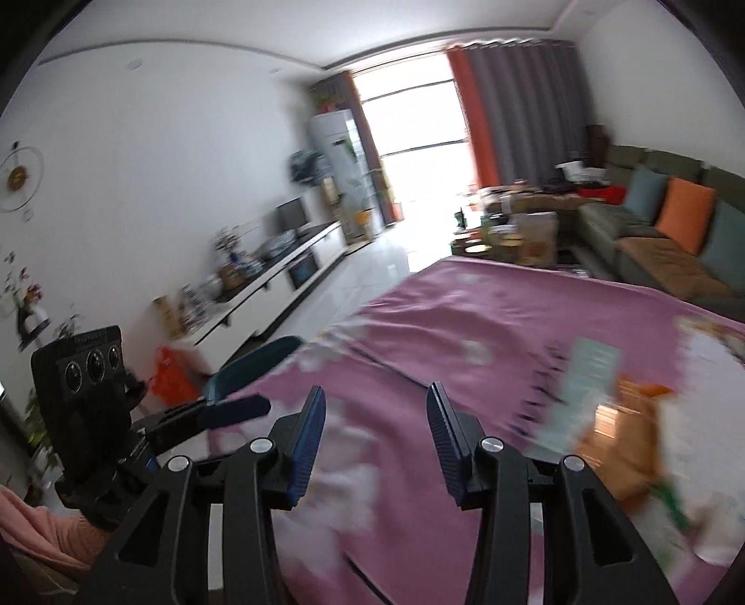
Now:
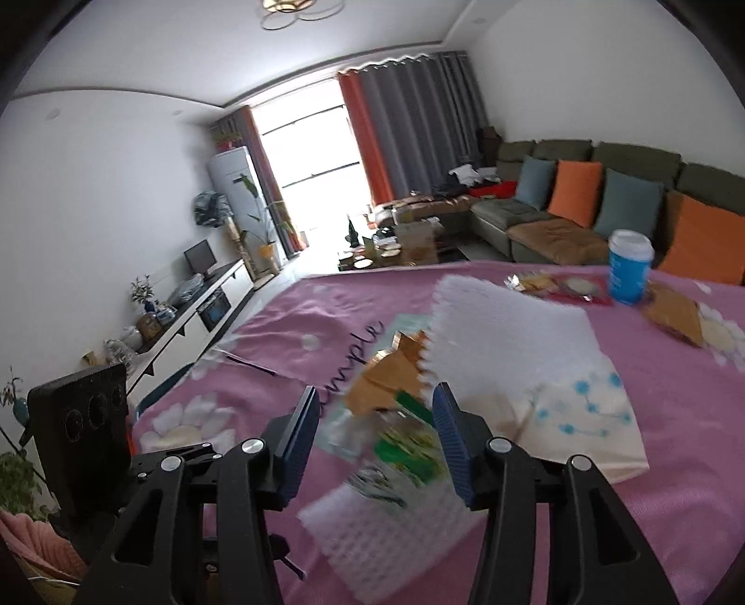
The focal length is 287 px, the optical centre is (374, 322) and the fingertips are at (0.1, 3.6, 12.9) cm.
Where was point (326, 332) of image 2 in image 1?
[496, 342]
